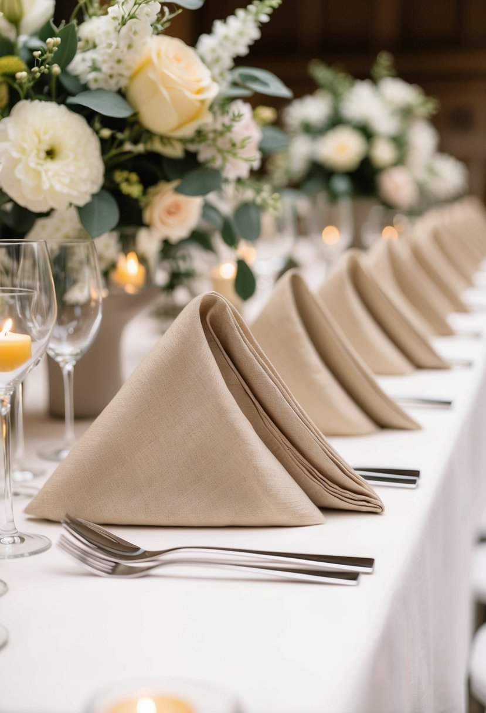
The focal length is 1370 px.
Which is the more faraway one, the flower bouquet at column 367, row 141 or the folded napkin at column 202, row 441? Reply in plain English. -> Given the flower bouquet at column 367, row 141 and the folded napkin at column 202, row 441, the farther one from the lens is the flower bouquet.
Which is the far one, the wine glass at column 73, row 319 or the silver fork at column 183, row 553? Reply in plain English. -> When the wine glass at column 73, row 319 and the silver fork at column 183, row 553 are compared by camera distance, the farther is the wine glass.
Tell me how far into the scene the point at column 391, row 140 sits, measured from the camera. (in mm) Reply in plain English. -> The point at column 391, row 140 sits 2702mm from the camera.
